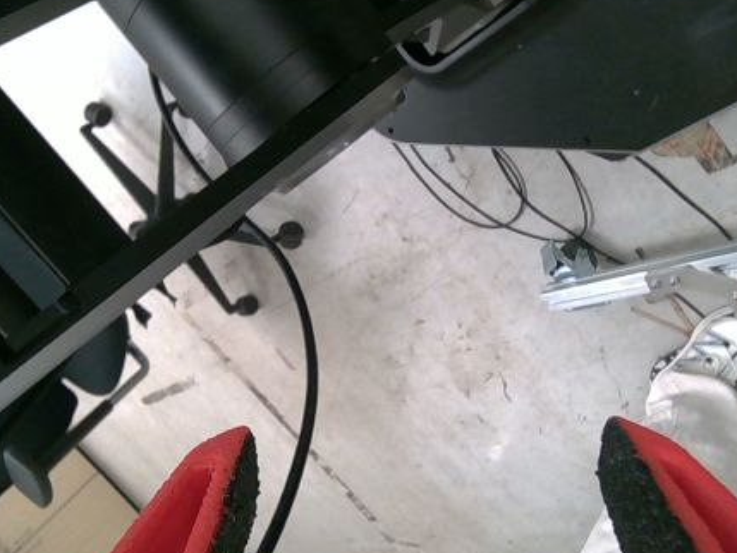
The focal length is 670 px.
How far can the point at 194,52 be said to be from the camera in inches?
13.65

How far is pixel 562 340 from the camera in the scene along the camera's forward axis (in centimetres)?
143.2

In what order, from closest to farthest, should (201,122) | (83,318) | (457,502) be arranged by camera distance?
(83,318), (201,122), (457,502)

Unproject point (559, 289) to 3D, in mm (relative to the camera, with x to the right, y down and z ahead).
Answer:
(344, 23, 1196)

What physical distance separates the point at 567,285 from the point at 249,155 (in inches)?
37.99

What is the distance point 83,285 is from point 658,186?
1.04 metres

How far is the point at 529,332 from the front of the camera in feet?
4.83

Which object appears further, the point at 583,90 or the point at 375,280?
the point at 375,280

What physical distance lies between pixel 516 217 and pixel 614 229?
0.624 feet

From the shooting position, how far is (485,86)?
79.5 centimetres

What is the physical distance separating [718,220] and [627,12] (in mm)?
517

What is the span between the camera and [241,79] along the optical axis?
34.7 centimetres

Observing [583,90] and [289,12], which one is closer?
[289,12]

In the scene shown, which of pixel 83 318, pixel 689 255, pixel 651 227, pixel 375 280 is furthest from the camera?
pixel 375 280

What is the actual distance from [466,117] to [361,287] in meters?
0.92

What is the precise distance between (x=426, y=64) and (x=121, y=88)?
3.815 ft

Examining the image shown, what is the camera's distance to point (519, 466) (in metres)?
1.80

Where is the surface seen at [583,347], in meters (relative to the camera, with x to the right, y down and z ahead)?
(0.457, 0.152, 1.407)

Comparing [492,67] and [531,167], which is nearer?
[492,67]

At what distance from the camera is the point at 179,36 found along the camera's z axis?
345mm

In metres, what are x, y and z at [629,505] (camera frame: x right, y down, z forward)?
(0.034, 0.030, 0.086)

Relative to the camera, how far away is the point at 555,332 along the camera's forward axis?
1.43 meters

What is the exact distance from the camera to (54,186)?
0.26 metres
